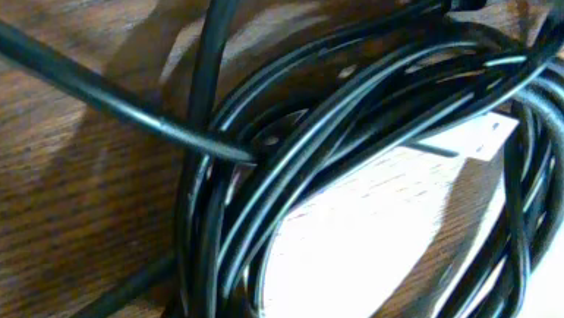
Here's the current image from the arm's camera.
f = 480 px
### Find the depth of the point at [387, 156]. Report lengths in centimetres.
Roughly 11.4 cm

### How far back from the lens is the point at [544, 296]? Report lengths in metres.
Roughly 0.185 m

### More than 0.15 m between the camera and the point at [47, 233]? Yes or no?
No

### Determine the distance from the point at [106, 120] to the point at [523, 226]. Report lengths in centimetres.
Roughly 11.9 cm

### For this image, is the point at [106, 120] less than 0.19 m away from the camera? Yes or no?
Yes

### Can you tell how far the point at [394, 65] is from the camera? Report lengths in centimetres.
Roughly 9.3 cm

